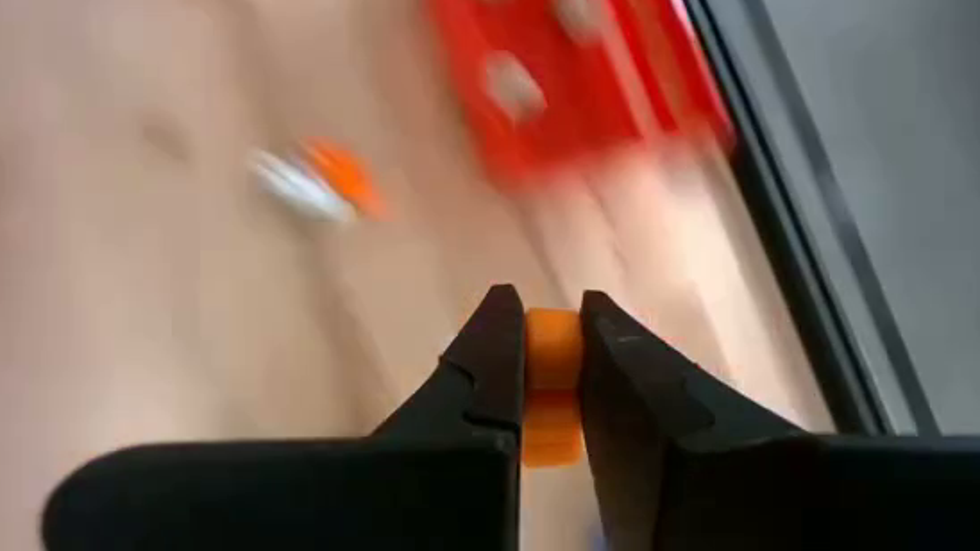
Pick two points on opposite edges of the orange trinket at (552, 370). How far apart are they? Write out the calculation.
Physical size ≈ 2.8 cm
Endpoints: (552, 310), (552, 467)
Size in the image = 467 - 310 = 157 px
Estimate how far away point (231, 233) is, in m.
0.240
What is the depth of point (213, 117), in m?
0.249
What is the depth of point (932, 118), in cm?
177.8
